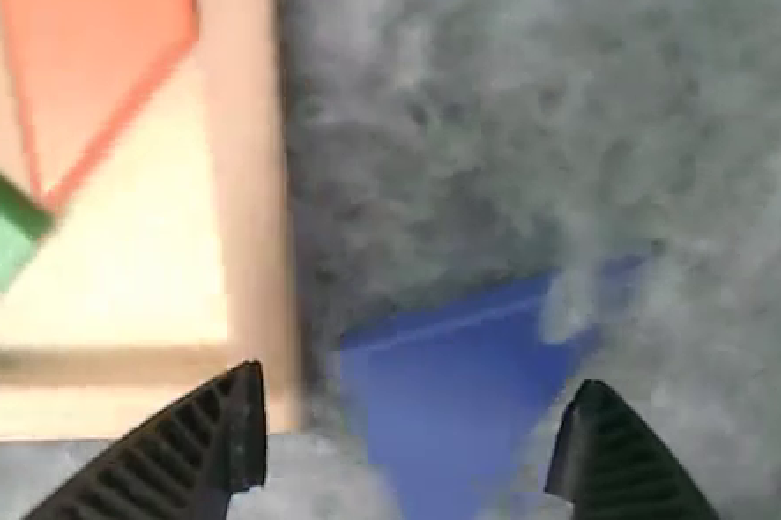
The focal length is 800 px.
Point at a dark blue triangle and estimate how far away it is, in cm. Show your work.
Location: (462, 399)
Endpoints: (372, 463), (580, 362)
Span in the image = √((580 − 372)² + (463 − 362)²) = 231 px
Actual span ≈ 3.7 cm
Distance = focal length × actual span / span in the image = 800 × 3.7 / 231 = 12.8 cm
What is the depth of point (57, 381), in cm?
13.1
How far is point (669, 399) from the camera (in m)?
0.133
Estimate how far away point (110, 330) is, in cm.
13.3
